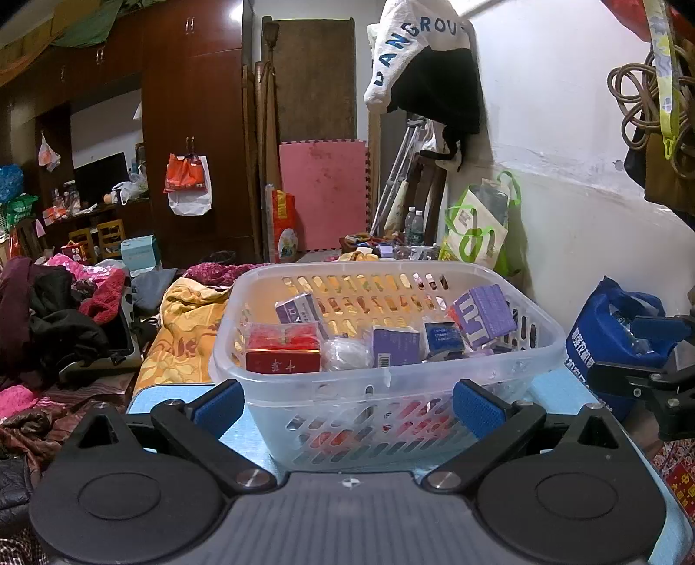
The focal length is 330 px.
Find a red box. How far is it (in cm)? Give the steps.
Pixel: (283, 348)
Opposite edges: (247, 349), (320, 348)
Apparent size = √((320 − 247)² + (349 − 348)²) = 73 px
Real size ≈ 5.7 cm
Distance = focal length × real size / apparent size = 330 × 5.7 / 73 = 25.8 cm
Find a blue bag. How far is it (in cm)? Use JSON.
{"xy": [602, 336], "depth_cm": 54.1}
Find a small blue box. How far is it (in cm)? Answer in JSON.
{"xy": [138, 252], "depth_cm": 203.0}
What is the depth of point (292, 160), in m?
2.452
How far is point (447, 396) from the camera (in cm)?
23.4
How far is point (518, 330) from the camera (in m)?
0.301
